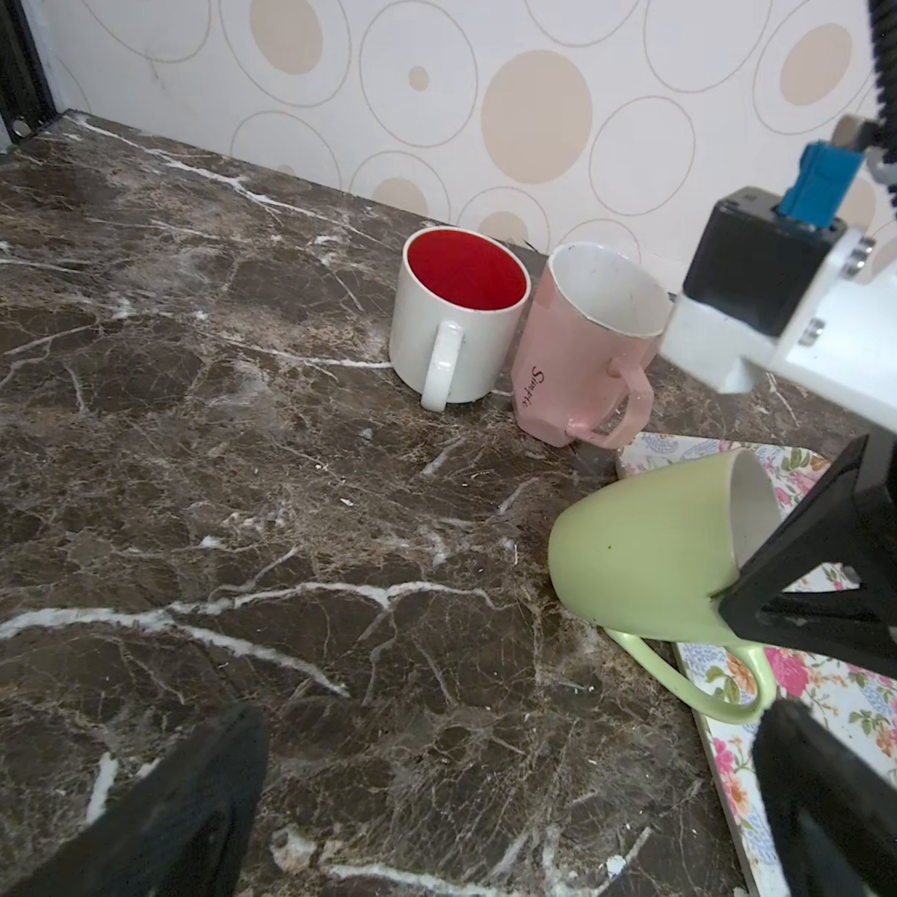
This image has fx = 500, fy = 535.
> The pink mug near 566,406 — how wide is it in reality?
76 millimeters
